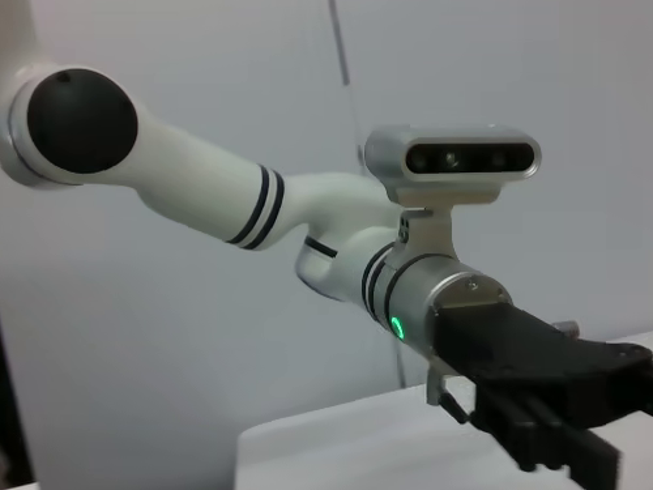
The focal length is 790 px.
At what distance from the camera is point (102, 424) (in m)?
0.859

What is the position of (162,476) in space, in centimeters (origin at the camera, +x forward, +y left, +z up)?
(86.9, 17.5, -24.8)

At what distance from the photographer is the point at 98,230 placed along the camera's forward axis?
0.838 m

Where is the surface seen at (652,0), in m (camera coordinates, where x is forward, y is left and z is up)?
(0.854, -0.357, 0.268)

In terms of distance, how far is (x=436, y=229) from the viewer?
48.8 centimetres

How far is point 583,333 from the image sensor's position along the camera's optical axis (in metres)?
0.892

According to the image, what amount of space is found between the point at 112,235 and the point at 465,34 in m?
0.432

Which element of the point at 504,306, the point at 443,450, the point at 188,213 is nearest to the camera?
the point at 504,306

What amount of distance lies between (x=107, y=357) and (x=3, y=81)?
45.1 centimetres

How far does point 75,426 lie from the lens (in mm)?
858

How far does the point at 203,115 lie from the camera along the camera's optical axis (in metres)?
0.844

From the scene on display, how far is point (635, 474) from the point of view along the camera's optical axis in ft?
1.801

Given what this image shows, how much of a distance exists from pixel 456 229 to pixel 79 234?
1.319ft

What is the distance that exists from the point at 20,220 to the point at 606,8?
66.2 cm

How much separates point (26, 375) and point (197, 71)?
365mm

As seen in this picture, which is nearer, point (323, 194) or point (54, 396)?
point (323, 194)

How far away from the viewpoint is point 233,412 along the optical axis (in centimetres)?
86.5

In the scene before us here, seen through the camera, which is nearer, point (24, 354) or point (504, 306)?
point (504, 306)

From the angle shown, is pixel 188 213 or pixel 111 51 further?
pixel 111 51

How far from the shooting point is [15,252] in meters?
0.837

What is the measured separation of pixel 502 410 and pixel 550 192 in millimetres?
566

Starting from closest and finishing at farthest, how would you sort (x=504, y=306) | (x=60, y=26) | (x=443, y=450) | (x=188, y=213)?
(x=504, y=306), (x=188, y=213), (x=443, y=450), (x=60, y=26)

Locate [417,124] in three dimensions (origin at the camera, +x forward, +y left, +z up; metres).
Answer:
(0.857, -0.099, 0.131)
